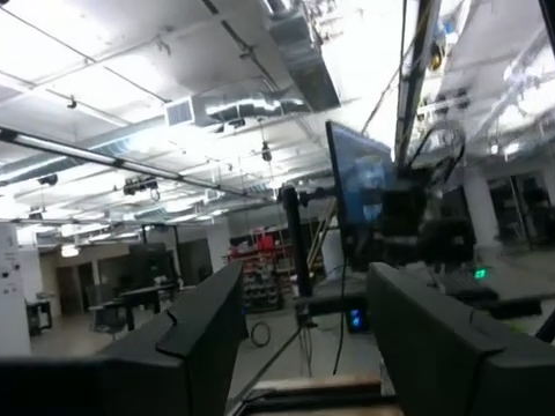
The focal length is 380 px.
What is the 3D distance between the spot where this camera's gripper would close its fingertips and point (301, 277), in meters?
1.263

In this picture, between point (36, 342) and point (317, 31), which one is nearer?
point (317, 31)

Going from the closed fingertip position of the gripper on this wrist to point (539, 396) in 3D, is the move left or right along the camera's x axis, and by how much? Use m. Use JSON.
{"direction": "right", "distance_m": 0.025}

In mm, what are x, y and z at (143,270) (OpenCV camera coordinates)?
(-1632, 770, 4540)

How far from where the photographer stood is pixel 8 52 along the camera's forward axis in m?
3.032

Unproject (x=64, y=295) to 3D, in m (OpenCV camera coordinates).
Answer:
(-3.095, 1.267, 5.343)

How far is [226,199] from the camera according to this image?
565.5 centimetres

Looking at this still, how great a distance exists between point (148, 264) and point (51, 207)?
1997mm

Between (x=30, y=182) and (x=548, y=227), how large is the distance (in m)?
6.764

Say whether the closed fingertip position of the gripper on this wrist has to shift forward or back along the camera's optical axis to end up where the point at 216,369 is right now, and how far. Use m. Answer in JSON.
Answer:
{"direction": "back", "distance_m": 0.033}

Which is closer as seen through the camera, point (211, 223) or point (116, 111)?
point (116, 111)

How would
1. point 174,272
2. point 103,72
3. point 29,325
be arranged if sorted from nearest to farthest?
point 103,72, point 174,272, point 29,325

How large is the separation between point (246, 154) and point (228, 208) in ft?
2.825

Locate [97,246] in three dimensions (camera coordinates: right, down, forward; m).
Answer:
(-2.660, 0.574, 5.479)

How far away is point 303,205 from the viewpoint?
1.381 m

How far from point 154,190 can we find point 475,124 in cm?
431.8

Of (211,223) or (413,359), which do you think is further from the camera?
(211,223)

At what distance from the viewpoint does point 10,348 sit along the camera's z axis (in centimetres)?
456.5

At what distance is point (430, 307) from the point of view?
7.5 centimetres

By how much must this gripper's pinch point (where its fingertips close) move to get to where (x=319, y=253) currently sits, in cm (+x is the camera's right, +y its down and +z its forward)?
(16.1, 16.5, 140.8)

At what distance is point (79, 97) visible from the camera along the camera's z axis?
3.811 meters

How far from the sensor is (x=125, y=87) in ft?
12.495

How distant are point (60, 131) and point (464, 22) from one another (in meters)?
4.295

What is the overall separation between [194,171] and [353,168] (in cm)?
455.7

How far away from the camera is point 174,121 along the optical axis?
4.180 metres

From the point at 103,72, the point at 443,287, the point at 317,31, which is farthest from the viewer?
the point at 103,72

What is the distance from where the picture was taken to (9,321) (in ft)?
15.171
